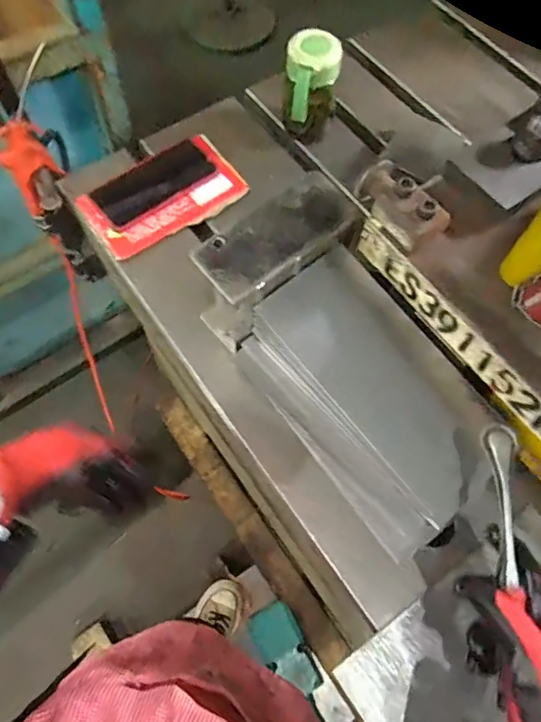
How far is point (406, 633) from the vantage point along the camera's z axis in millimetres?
485

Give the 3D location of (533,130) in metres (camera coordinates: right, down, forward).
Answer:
(0.256, -0.224, 0.504)

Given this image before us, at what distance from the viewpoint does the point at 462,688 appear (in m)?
0.461

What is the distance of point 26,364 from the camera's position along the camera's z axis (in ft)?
4.869

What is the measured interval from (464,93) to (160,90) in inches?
72.02

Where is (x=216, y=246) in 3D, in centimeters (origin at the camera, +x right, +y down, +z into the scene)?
(-5.3, -11.2, 50.7)

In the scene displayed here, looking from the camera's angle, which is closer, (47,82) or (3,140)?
(3,140)

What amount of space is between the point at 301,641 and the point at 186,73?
2201 mm

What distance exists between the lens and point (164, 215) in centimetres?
66.8

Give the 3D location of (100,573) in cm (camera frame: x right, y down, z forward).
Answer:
(-44.3, 55.2, 134.8)

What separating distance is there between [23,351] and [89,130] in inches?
27.81

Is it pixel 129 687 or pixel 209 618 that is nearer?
pixel 129 687

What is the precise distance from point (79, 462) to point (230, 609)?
0.907 meters

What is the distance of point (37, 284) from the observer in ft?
4.570

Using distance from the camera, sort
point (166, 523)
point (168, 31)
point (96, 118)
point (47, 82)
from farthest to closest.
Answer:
1. point (168, 31)
2. point (166, 523)
3. point (96, 118)
4. point (47, 82)

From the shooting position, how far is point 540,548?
20.56 inches

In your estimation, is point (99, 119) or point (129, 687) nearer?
point (129, 687)

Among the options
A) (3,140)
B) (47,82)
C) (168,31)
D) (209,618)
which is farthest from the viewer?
(168,31)

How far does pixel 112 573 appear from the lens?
4.486 ft

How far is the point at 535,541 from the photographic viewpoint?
0.527 m

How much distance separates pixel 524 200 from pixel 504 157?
57 millimetres

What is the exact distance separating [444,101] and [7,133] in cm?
61.4

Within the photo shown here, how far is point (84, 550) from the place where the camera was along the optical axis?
137.0 cm
